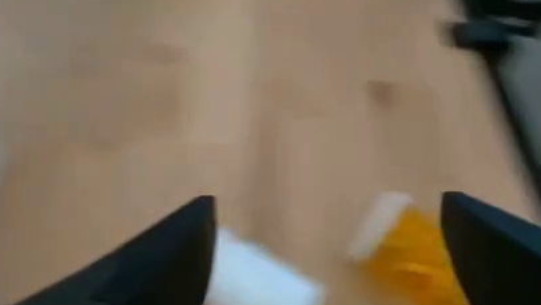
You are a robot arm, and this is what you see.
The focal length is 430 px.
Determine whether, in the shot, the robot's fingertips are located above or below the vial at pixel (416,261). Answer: Above
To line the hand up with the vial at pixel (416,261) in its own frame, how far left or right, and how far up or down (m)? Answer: right 0.060, down 0.090
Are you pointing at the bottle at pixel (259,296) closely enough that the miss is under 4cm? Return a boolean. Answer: False
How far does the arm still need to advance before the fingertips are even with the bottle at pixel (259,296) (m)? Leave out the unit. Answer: 0.081
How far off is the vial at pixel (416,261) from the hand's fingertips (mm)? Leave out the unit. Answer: 146
